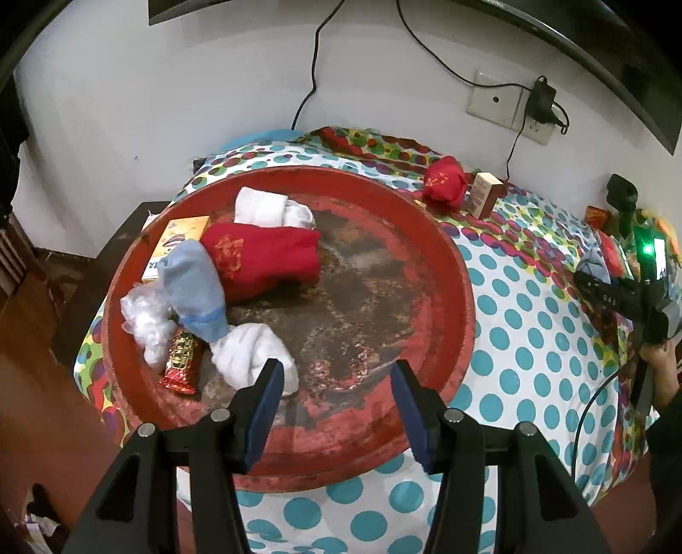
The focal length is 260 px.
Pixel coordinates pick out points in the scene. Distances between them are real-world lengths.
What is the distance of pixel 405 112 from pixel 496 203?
0.691 feet

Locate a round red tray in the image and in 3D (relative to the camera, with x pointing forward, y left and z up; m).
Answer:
(451,272), at (0.217, -0.102, 0.019)

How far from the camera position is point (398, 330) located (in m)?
0.212

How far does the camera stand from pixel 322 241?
0.269 meters

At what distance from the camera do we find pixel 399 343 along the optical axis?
0.670ft

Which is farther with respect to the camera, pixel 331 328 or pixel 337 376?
pixel 331 328

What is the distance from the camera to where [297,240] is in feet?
0.652

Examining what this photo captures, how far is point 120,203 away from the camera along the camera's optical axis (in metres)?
0.592

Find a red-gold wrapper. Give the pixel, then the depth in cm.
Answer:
(181, 362), 16.3 cm

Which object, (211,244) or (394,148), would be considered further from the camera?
(394,148)

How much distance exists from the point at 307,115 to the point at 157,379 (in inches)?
17.44

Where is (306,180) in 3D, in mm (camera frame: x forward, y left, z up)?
(301, 37, 141)

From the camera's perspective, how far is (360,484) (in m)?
0.140

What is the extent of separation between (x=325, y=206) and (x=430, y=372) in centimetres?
22.2

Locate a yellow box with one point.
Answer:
(179, 238)

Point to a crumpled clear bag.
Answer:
(144, 320)

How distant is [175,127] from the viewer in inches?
15.63

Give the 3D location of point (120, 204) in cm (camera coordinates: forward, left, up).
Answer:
(59.2, 69.7, 29.0)

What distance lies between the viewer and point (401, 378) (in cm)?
9.6

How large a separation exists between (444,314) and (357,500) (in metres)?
0.165

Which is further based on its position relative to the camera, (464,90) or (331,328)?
(464,90)
